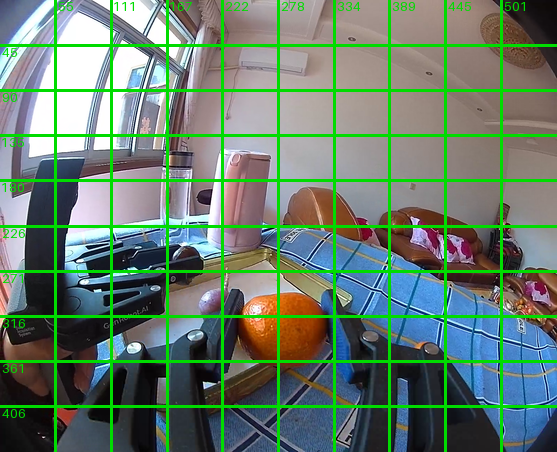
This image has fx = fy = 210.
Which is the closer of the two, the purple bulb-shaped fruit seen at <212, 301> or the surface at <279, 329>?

surface at <279, 329>

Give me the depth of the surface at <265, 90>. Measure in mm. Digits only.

2069

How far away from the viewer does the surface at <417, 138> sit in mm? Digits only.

2210

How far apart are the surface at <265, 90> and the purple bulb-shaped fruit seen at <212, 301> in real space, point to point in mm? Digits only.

2587

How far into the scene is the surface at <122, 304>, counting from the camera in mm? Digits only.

93

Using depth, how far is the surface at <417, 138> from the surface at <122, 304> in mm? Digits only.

3191

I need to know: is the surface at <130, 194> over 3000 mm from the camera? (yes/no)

No.

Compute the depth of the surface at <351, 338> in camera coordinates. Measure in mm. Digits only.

75

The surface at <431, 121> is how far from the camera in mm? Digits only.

2108

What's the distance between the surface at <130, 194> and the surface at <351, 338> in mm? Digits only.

1757

